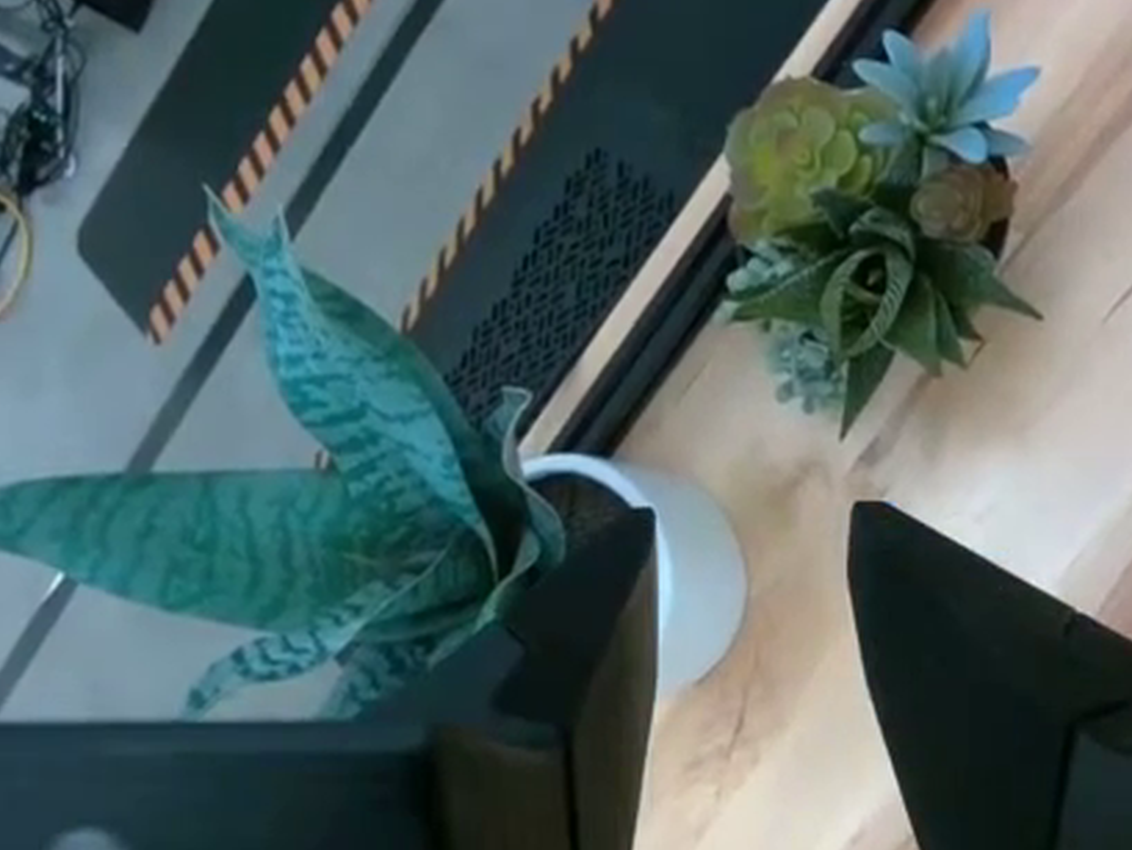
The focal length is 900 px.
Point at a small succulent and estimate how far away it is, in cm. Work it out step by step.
Location: (798, 153)
Edge pixels: (732, 163), (887, 151)
Apparent span = sqrt((887 - 732)^2 + (163 - 151)^2) = 155 px
Real span ≈ 5.7 cm
Distance = focal length * real span / apparent span = 900 * 5.7 / 155 = 33.1 cm
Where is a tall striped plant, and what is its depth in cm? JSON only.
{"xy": [366, 557], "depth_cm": 29.2}
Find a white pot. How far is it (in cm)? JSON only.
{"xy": [698, 546], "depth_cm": 35.2}
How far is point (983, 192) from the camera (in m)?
0.280
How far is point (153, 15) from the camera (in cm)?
221.4
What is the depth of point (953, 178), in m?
0.271
